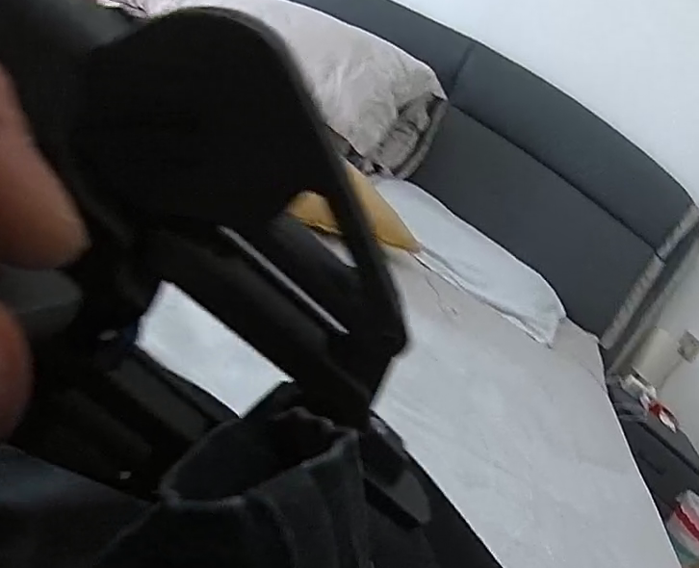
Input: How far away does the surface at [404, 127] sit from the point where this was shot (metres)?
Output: 1.80
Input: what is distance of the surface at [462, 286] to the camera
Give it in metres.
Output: 1.55
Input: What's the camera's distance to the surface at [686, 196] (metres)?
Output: 1.90
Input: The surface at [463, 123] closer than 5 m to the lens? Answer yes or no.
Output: yes
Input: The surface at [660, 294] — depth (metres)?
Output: 1.99
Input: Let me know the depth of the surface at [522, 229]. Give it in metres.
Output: 2.03
